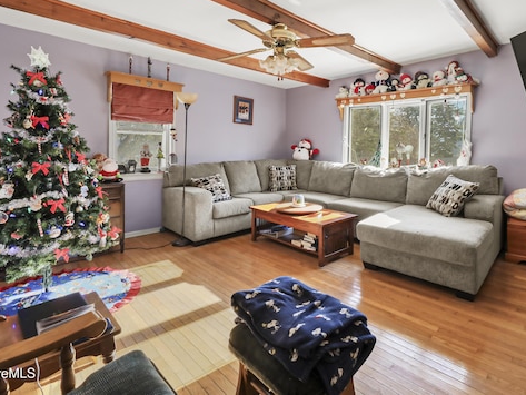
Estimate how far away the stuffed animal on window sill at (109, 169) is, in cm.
327.5
